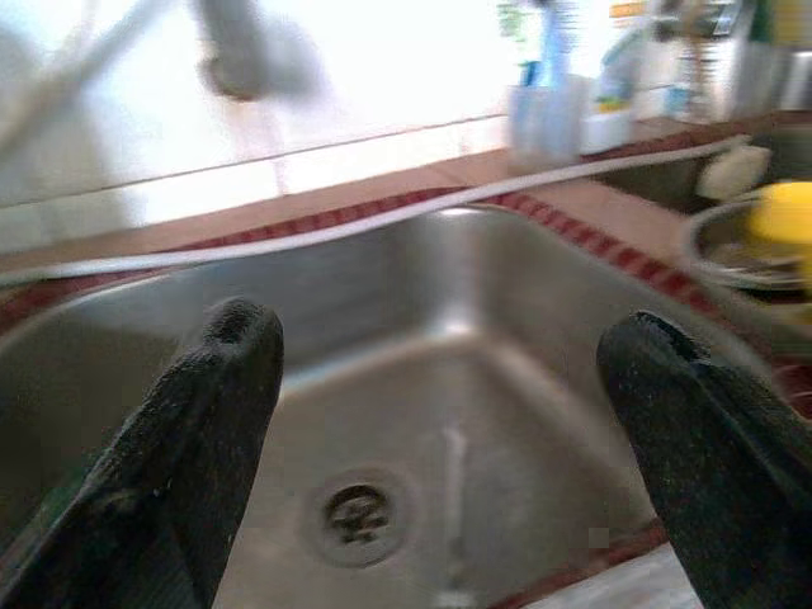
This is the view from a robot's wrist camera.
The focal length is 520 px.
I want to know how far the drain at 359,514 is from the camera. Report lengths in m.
approx. 0.358 m
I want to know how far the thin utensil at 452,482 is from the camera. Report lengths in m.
approx. 0.375 m
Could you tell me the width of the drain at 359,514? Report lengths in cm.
approx. 7.1 cm
